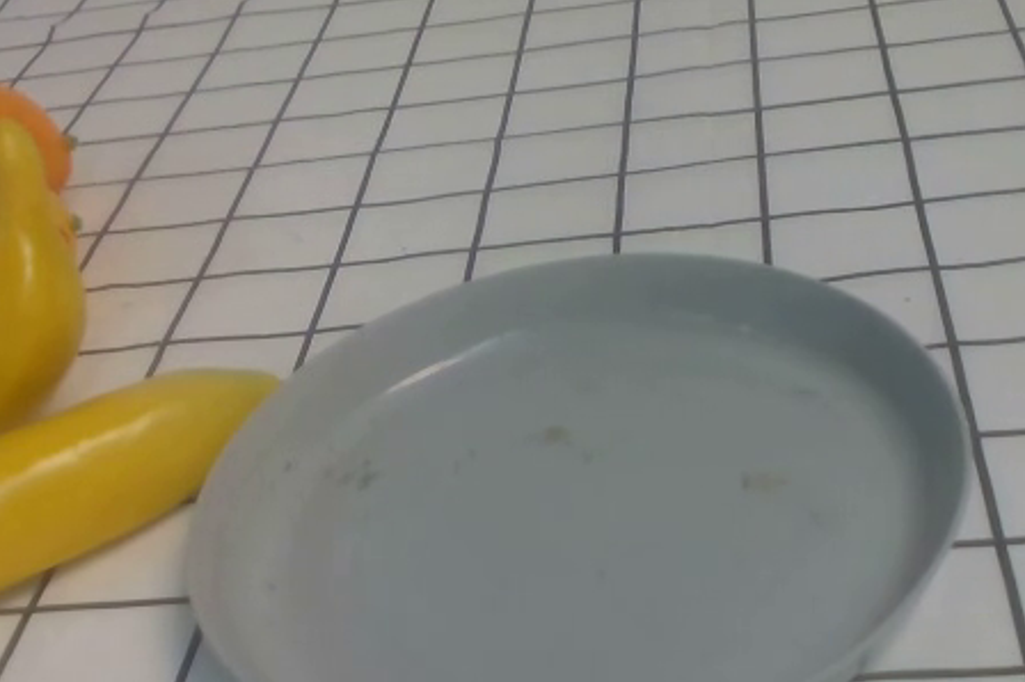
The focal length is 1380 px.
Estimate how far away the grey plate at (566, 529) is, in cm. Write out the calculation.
Actual span ≈ 18.9 cm
Opposite edges: (186, 564), (964, 486)
Span in pixels = √((964 - 186)² + (564 - 486)²) = 782 px
Distance from the camera = focal length · actual span / span in pixels = 1380 · 18.9 / 782 = 33.4 cm
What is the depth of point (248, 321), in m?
0.467
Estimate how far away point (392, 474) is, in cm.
38.1
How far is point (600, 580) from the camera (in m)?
0.338
